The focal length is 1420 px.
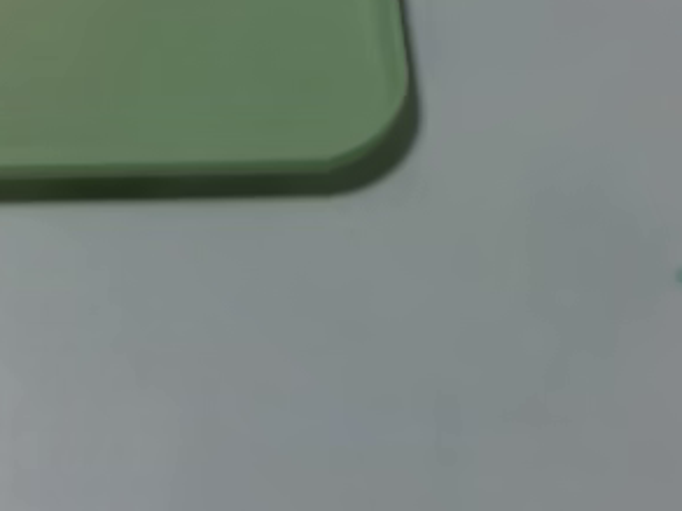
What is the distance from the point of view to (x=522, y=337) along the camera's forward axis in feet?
1.32

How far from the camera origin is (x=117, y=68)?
433mm

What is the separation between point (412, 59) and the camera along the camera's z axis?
44.9 centimetres

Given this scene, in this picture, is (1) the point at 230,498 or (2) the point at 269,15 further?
(2) the point at 269,15

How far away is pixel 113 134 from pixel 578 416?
6.20 inches

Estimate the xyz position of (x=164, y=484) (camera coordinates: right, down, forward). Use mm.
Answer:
(-46, 59, 372)

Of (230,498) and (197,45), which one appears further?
(197,45)

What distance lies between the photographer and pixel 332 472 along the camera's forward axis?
378 millimetres

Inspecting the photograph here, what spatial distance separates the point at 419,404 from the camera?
390 mm

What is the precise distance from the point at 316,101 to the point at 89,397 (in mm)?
116

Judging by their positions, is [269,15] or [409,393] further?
[269,15]

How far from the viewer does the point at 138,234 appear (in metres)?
0.41

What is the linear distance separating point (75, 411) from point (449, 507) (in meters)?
0.10

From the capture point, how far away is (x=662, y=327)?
1.343ft

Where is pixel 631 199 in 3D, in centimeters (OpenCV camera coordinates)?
(8.8, -1.7, 43.0)

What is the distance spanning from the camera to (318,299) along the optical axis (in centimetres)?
40.3

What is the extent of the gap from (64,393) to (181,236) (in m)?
0.06

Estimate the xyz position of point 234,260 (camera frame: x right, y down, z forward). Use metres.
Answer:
(-0.030, 0.001, 0.406)

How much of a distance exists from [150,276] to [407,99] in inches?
3.96

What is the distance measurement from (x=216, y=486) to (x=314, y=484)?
0.084 ft

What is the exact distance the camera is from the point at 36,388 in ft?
1.25
